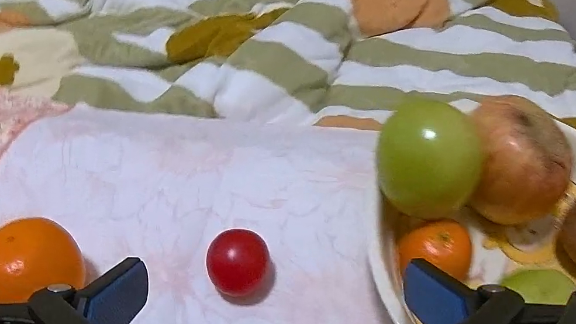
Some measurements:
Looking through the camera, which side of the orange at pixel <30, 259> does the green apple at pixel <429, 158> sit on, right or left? right
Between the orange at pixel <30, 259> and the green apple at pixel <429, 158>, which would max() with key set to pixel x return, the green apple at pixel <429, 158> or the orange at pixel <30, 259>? the green apple
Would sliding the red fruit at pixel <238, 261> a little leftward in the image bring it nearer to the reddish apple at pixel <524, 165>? no
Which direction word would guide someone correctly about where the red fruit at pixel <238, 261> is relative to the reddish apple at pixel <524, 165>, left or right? left
